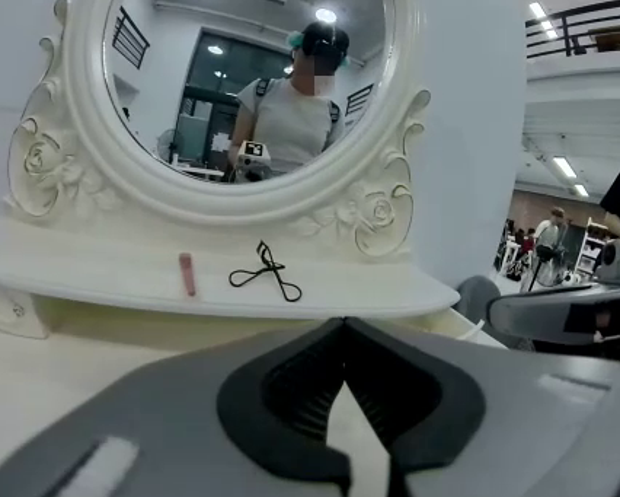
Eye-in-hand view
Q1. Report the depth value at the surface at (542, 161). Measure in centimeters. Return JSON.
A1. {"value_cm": 231.6}

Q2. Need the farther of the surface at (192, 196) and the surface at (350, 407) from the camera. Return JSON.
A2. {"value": "surface at (192, 196)"}

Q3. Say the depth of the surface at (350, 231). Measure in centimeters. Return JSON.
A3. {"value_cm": 34.7}

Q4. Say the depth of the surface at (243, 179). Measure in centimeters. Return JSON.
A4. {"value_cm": 28.7}

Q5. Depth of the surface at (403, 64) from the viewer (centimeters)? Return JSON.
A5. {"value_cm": 25.4}

